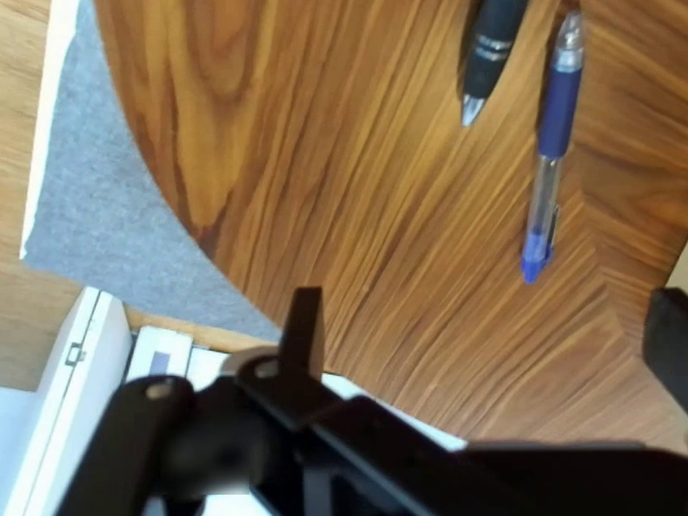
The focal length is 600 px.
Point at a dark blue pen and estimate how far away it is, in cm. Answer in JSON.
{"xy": [496, 34], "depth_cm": 18.2}
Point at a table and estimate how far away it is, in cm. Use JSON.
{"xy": [352, 214], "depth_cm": 26.4}
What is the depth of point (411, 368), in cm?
37.5
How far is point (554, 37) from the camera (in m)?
0.20
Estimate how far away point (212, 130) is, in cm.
22.8
